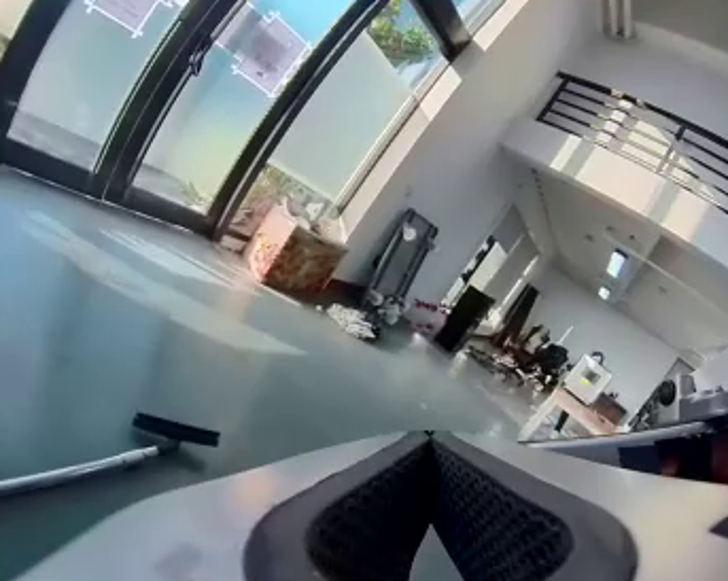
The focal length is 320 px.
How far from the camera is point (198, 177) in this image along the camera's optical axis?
207.5 cm

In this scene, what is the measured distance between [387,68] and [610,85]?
2.758 meters

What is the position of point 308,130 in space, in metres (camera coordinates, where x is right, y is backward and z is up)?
(-0.456, -2.332, 1.228)

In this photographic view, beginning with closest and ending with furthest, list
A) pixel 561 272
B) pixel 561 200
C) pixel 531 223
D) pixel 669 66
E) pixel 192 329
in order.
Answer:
pixel 192 329 → pixel 669 66 → pixel 561 200 → pixel 531 223 → pixel 561 272

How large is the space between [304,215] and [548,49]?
325.0 centimetres

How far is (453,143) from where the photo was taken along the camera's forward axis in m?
2.844

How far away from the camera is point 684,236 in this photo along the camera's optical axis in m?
1.956

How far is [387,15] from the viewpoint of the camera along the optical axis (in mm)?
1996

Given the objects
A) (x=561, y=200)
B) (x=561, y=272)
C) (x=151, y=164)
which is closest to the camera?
(x=151, y=164)

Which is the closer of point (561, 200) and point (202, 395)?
point (202, 395)

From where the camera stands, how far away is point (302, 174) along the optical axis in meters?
2.575

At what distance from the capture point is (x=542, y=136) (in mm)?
2961

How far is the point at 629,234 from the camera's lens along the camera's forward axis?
10.793 feet

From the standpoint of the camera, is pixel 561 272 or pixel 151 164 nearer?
pixel 151 164

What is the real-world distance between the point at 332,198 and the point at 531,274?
20.814 feet

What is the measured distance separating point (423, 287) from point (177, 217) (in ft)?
9.588

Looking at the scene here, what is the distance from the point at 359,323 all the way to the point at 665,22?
4.932 metres

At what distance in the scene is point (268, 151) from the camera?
2197 mm

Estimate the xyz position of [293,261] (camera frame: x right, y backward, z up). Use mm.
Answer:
(-523, -2393, 210)

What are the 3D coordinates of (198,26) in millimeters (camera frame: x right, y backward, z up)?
(-1008, -1444, 1465)

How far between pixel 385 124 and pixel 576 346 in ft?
21.915

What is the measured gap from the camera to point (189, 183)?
2.071m

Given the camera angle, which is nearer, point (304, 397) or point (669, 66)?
point (304, 397)
